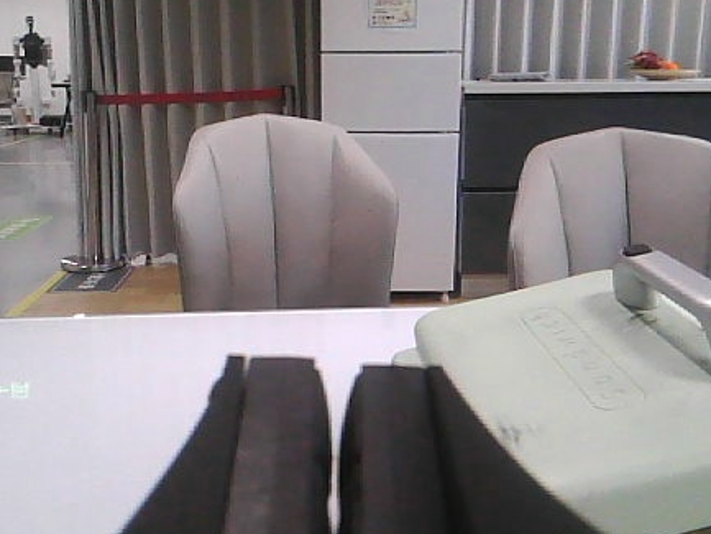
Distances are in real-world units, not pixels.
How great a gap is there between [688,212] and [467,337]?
1.010 metres

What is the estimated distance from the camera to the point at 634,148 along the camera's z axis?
1.436 metres

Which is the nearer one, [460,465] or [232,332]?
[460,465]

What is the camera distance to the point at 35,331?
2.815ft

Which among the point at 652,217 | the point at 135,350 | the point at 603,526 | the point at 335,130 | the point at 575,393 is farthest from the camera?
the point at 335,130

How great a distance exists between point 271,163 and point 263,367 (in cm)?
167.1

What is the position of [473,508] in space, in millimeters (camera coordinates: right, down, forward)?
(11, 23, 79)

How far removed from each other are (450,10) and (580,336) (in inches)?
111.40

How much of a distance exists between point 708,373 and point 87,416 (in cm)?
46.9

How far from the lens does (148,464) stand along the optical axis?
1.909ft

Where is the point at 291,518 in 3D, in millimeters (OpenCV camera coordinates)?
(-6, 25, 81)

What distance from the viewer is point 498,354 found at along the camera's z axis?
0.493 metres

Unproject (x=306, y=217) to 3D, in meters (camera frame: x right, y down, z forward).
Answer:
(-0.108, -0.108, 1.754)

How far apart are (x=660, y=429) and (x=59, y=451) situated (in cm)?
42.4

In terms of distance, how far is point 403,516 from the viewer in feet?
0.281

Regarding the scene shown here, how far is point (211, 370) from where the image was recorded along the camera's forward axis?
755 millimetres

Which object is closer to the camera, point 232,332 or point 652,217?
point 232,332

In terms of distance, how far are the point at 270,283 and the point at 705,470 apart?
1442 millimetres

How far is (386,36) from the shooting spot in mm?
3137

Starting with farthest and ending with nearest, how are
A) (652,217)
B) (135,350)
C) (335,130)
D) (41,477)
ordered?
(335,130)
(652,217)
(135,350)
(41,477)

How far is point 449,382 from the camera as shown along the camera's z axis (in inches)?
4.28

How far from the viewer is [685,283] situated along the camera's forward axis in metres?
0.441

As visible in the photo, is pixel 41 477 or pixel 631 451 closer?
pixel 631 451
